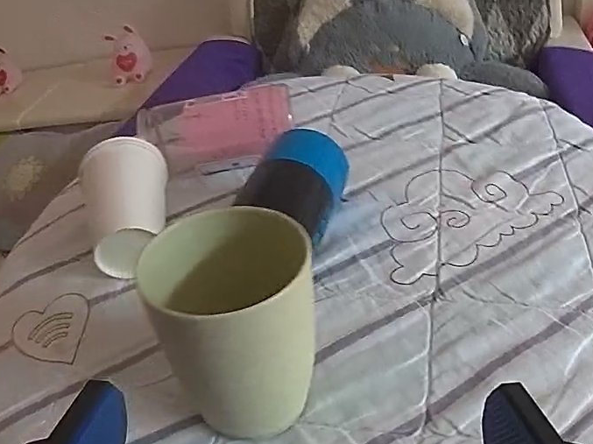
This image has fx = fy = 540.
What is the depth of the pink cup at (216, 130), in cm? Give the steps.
True size ≈ 5.8 cm
Endpoints: (209, 96), (224, 163)
Apparent size = √((224 - 209)² + (163 - 96)²) = 69 px
Depth = focal length × true size / apparent size = 540 × 5.8 / 69 = 45.4 cm
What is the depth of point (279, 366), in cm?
23.2
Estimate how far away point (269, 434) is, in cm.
26.7
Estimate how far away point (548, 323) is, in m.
0.298
